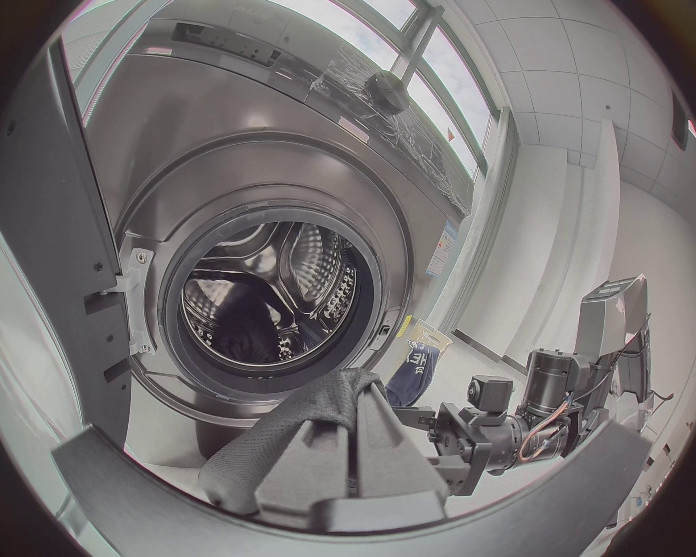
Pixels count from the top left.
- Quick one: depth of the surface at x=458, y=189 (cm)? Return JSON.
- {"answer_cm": 30.7}
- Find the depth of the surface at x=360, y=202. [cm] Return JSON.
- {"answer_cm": 23.3}
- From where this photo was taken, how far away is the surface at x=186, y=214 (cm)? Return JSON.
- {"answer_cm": 13.9}
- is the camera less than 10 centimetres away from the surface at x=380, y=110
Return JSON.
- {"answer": false}
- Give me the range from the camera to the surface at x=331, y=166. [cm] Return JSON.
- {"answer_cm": 19.3}
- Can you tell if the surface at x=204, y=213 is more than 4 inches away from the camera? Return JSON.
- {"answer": true}
